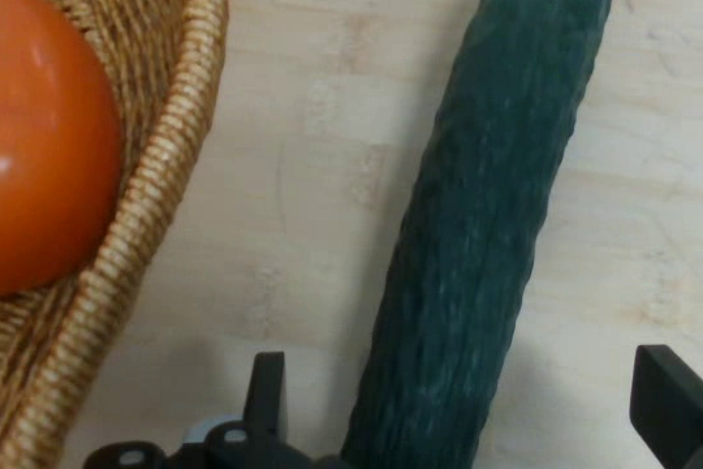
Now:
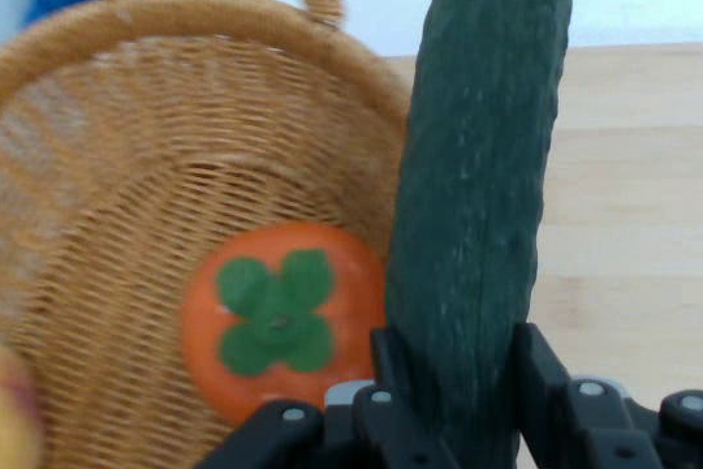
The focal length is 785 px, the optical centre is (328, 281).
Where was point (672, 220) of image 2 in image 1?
hidden
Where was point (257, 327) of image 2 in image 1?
out of view
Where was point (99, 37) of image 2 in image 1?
out of view
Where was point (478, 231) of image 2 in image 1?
moved
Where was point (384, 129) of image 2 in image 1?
out of view
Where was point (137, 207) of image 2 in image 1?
out of view
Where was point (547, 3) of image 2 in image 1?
moved
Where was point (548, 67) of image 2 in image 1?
moved
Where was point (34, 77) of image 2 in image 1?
out of view
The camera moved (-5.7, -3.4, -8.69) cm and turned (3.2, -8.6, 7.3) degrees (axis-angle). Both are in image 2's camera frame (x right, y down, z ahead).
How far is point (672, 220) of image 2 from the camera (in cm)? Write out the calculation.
In image 1: hidden, so can't triangulate
Estimated depth ≈ 34.1 cm
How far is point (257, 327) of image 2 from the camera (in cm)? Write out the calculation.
In image 1: out of view, so can't triangulate
Estimated depth ≈ 28.1 cm
